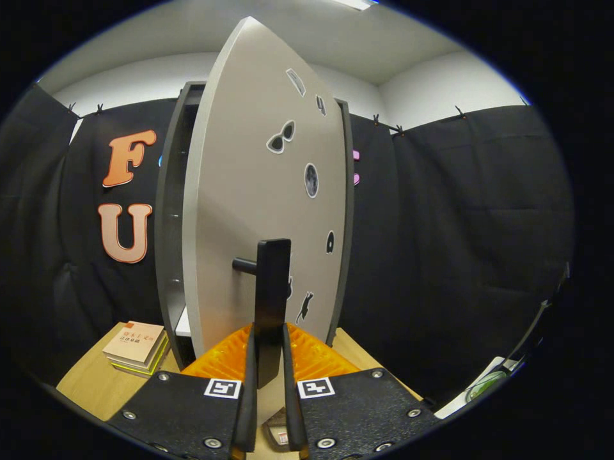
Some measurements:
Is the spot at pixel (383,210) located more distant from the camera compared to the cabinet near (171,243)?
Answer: yes
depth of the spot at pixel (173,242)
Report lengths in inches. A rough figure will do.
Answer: Close to 15 inches.
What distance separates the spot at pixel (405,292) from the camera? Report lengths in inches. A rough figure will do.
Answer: 45 inches or so.
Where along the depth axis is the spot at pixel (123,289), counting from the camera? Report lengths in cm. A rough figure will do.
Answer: It's roughly 67 centimeters from the lens.
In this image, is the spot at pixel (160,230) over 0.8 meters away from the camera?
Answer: no
